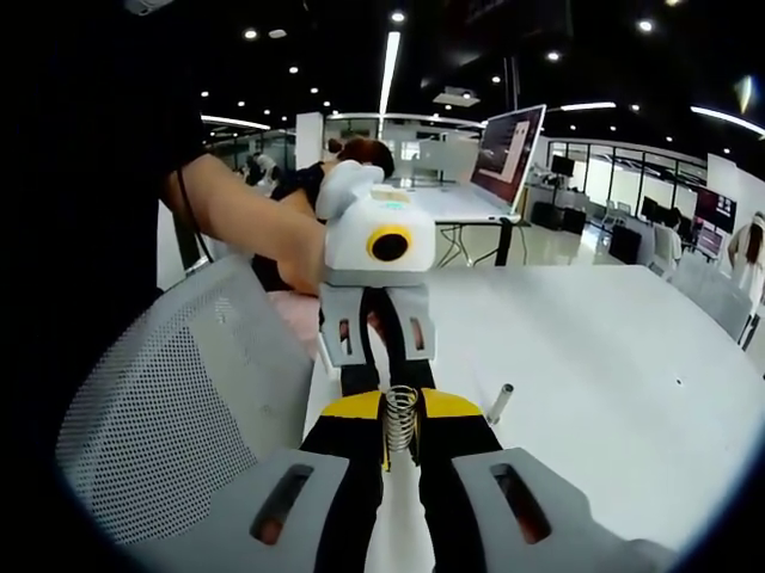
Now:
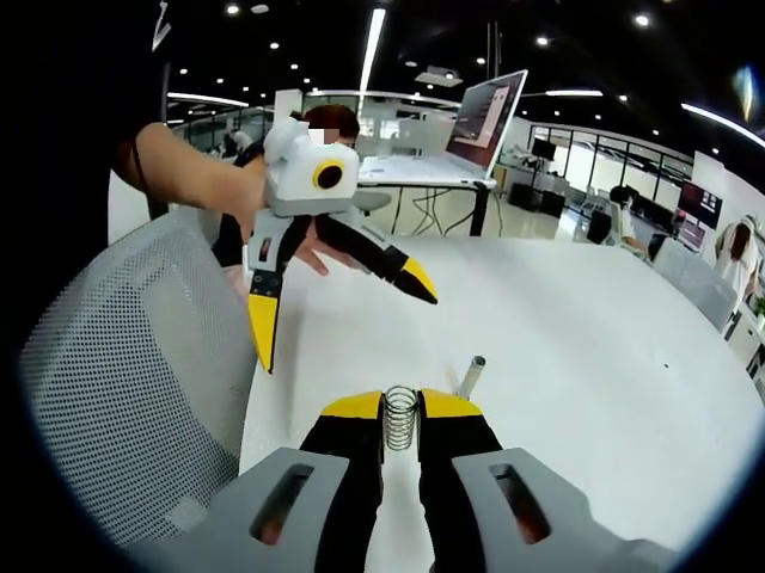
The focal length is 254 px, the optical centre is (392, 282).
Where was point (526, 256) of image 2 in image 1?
[550, 284]
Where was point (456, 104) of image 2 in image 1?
[474, 123]
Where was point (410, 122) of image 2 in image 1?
[430, 143]
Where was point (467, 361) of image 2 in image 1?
[498, 388]
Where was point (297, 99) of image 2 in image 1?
[318, 122]
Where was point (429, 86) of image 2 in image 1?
[447, 107]
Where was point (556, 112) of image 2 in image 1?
[572, 127]
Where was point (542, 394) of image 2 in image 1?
[561, 415]
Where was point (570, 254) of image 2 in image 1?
[593, 279]
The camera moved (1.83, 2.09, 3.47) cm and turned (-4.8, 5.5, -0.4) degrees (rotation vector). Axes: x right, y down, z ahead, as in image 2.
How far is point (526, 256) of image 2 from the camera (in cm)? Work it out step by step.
In image 1: (550, 284)
Lens distortion: too large to triangulate
Depth ≈ 52.9 cm
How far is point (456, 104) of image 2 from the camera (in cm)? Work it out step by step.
In image 1: (474, 123)
Lens distortion: too large to triangulate
Depth ≈ 447.9 cm
